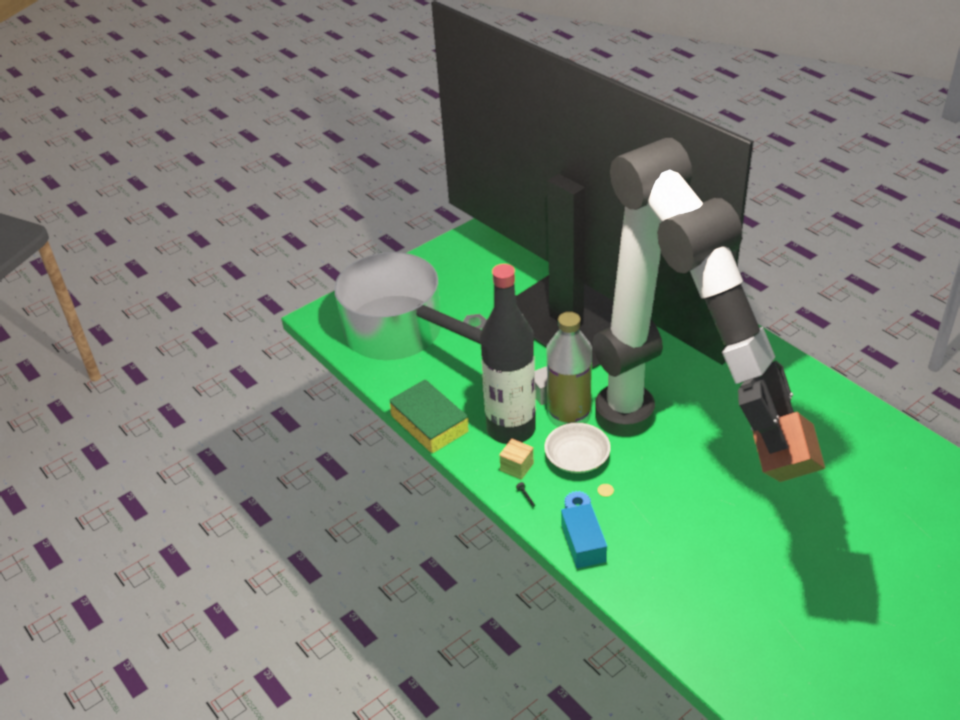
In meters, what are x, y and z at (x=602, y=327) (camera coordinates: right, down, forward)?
(0.202, -0.054, 1.843)

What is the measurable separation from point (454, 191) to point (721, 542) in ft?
2.587

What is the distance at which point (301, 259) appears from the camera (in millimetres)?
3183

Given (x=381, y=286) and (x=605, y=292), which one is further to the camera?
(x=381, y=286)

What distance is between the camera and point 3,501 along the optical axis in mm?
2563

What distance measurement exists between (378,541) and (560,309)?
0.830 m

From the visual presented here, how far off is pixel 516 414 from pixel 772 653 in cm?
48.7

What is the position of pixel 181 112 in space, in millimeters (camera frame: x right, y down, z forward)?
(-1029, -853, 3843)

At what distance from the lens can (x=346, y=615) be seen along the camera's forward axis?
2.281 metres

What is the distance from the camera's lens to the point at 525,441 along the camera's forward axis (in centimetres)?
167.6

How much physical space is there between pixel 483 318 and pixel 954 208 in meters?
1.933

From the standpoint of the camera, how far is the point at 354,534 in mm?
2435

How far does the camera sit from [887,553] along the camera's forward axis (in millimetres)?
1489

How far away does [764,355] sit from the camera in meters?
1.332

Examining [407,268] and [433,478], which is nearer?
[407,268]

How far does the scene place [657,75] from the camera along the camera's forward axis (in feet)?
12.637
